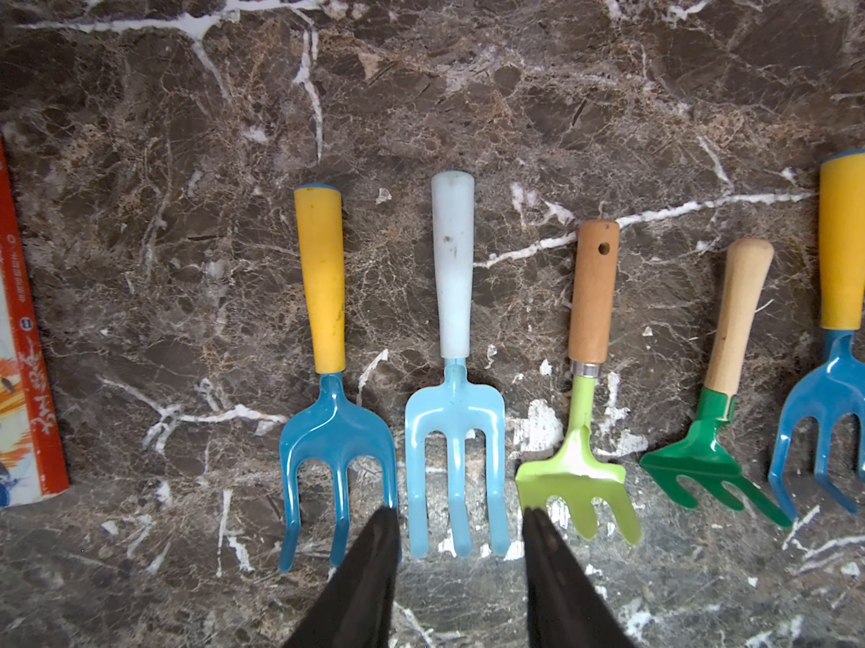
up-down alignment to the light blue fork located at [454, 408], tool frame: Down by 6 centimetres.
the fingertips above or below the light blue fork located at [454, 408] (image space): Below.
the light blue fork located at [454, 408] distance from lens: 23 centimetres.
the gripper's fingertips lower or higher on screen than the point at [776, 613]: Higher.
